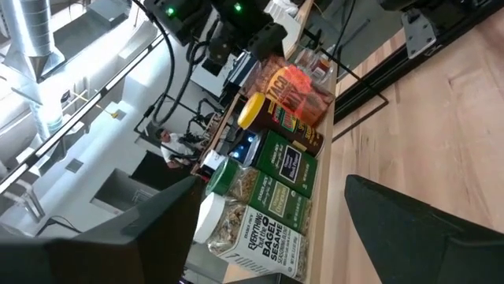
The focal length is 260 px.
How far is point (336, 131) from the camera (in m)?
0.632
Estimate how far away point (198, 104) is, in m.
4.676
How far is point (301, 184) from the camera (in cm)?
28.4
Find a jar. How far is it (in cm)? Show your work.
Location: (246, 237)
Endpoints: (240, 265), (265, 215)
Apparent size = √((265 − 240)² + (265 − 215)²) = 56 px
Real size ≈ 4.9 cm
Depth = focal length × real size ÷ apparent size = 260 × 4.9 ÷ 56 = 22.8 cm
